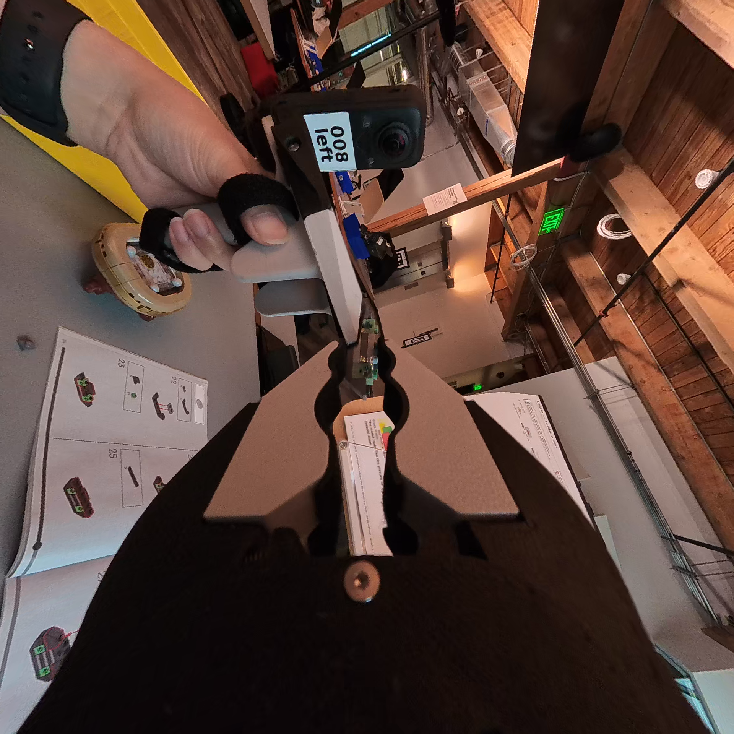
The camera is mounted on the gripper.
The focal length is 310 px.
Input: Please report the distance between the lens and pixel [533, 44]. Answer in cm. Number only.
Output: 220.8
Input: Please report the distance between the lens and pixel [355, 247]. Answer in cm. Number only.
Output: 231.2
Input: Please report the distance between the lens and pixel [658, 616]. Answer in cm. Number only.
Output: 330.4
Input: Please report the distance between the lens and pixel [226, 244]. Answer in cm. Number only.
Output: 18.8
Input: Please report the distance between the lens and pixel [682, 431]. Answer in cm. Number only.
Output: 324.9
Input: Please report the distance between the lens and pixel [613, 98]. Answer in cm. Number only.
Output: 265.8
